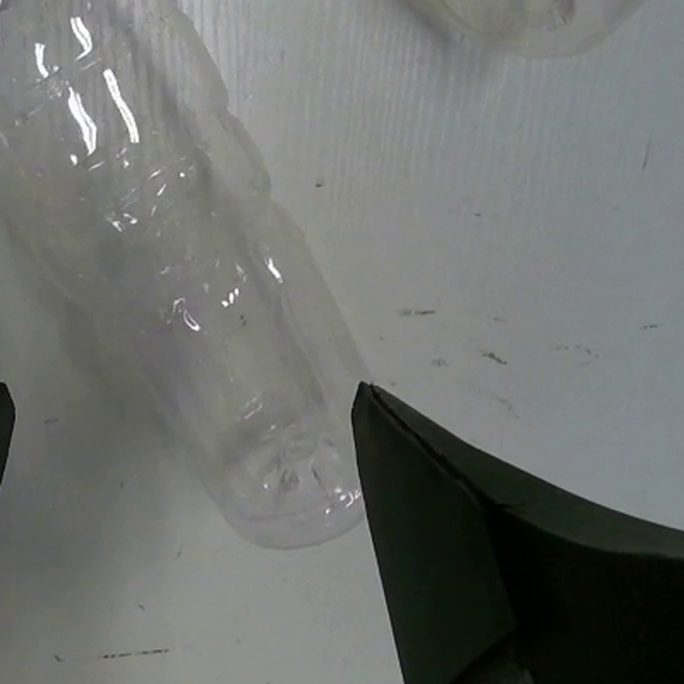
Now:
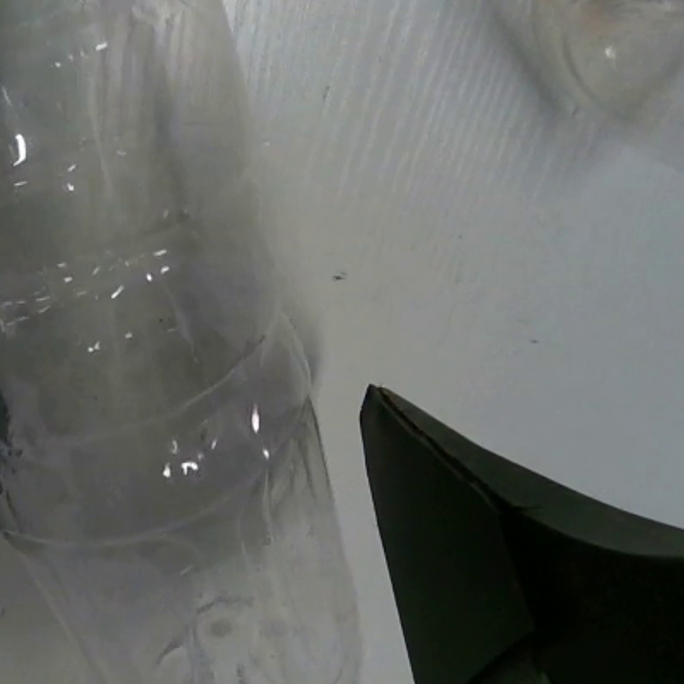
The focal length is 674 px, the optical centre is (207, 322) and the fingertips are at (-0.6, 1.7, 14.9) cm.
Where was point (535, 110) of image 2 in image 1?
[432, 43]
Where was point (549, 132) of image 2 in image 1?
[447, 57]
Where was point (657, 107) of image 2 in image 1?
[519, 25]
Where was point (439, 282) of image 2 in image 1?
[394, 178]
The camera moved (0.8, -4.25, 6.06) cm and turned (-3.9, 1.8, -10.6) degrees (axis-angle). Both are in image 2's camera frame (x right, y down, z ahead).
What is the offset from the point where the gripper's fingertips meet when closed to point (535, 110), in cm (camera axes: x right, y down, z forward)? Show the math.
In image 1: (432, 43)
Lens distortion: small
Corrected for the turn = (432, 43) rotated by (3.9, -1.8, 10.6) degrees = (467, 37)
Shift in y = 37 − 110 = -73 px
Pixels from centre = 37 − 322 = -285 px
Depth = (focal length × move down − pixels from centre × move ahead) / shift = (674 × (-4.25) − (-285) × 6.06) / (-73) = (-2864.5 − (-1727.1)) / (-73) = -1137.4 / (-73) = 15.6 cm
Right of the camera = (x − centre x) × depth / focal length = (535 − 207) × 15.6 / 674 = 7.6 cm
Down from the camera = (y − centre y) × depth / focal length = (110 − 322) × 15.6 / 674 = -4.9 cm
From the fingertips = (right, down, depth) − fingertips = (7.6, -4.9, 15.6) − (-0.6, 1.7, 14.9) = (8.2, -6.6, 0.7) cm
Between the fingers? no
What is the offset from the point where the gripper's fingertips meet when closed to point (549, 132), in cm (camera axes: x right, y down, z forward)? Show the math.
In image 1: (447, 57)
Lens distortion: small
Corrected for the turn = (447, 57) rotated by (3.9, -1.8, 10.6) degrees = (479, 54)
Shift in y = 54 − 132 = -78 px
Pixels from centre = 54 − 322 = -268 px
Depth = (focal length × move down − pixels from centre × move ahead) / shift = (674 × (-4.25) − (-268) × 6.06) / (-78) = (-2864.5 − (-1624.08)) / (-78) = -1240.42 / (-78) = 15.9 cm
Right of the camera = (x − centre x) × depth / focal length = (549 − 207) × 15.9 / 674 = 8.1 cm
Down from the camera = (y − centre y) × depth / focal length = (132 − 322) × 15.9 / 674 = -4.5 cm
From the fingertips = (right, down, depth) − fingertips = (8.1, -4.5, 15.9) − (-0.6, 1.7, 14.9) = (8.7, -6.2, 1.0) cm
Between the fingers? no
